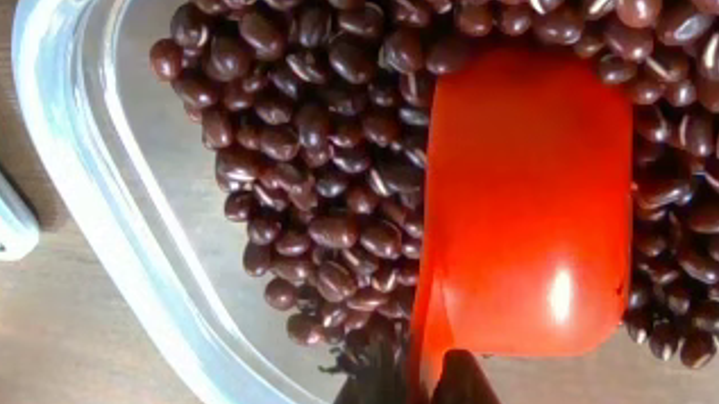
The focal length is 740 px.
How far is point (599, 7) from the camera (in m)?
0.094
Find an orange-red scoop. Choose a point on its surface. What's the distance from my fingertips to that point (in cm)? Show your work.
Where the fingertips would meet: at (429, 385), depth ≈ 9.5 cm
Orange-red scoop: at (525, 225), depth ≈ 10.0 cm
Ahead = object depth - fingertip depth = 10.0 - 9.5 = 0.5 cm
Right of the fingertips ≈ 1.3 cm
Down from the fingertips ≈ -2.0 cm
Distance = √(ahead² + right² + down²) = √(0.5² + 1.3² + (-2.0)²) = 2.4 cm
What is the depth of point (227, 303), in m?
0.139
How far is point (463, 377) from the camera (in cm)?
8.2
